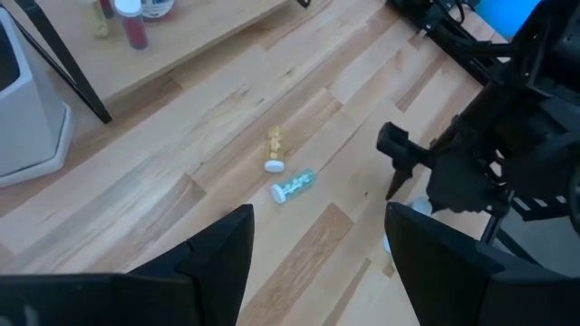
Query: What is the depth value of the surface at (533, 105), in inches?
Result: Approximately 10.3 inches.
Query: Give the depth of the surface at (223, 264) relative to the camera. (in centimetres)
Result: Approximately 7.3 centimetres.
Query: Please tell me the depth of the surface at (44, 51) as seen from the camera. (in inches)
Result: Approximately 13.8 inches.
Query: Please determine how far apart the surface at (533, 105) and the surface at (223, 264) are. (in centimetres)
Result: Approximately 31.2 centimetres.
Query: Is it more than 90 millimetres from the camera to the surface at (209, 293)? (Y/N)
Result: N.
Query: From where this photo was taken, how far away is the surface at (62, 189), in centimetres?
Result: Approximately 33.9 centimetres.
